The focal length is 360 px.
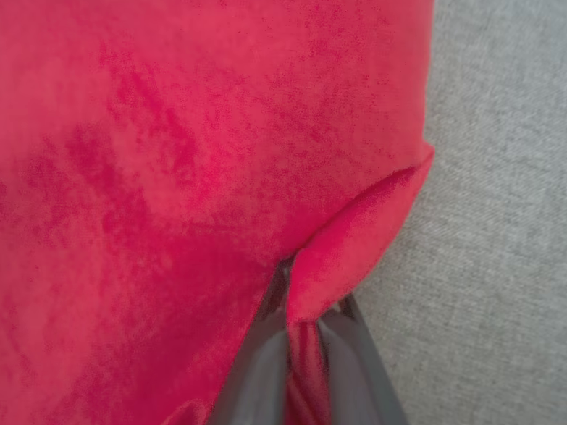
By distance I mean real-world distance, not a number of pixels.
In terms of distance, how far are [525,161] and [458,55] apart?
0.041m

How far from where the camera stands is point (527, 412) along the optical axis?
9.2cm

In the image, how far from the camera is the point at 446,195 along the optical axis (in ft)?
0.354

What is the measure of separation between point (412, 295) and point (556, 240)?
0.155ft

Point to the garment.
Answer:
[109, 187]

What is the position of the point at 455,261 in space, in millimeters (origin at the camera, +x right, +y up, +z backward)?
(53, -15, -103)

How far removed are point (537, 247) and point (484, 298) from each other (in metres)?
0.023

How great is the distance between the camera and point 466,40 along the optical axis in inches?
4.67

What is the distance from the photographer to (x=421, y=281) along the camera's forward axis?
0.341ft

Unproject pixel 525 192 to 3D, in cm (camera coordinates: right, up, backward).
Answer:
(7.5, 0.7, -10.4)

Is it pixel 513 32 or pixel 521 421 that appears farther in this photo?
pixel 513 32

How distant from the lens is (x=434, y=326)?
0.331ft

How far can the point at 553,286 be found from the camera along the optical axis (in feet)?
0.319

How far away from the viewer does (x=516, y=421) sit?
0.092m

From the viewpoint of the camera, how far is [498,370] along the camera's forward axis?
0.095 metres
